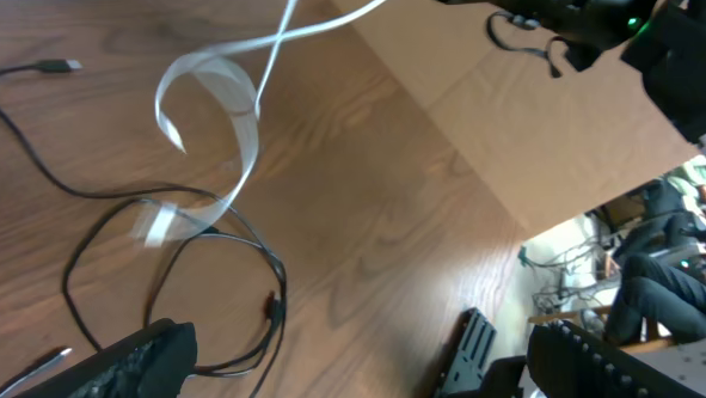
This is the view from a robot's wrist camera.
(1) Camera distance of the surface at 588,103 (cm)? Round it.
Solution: around 76 cm
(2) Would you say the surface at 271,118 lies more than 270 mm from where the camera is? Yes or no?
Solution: yes
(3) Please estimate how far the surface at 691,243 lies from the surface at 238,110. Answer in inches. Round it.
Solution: around 108 in
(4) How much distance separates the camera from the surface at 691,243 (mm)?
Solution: around 2217 mm
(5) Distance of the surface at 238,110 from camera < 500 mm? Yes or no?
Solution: no
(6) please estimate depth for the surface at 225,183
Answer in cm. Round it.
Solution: around 53 cm
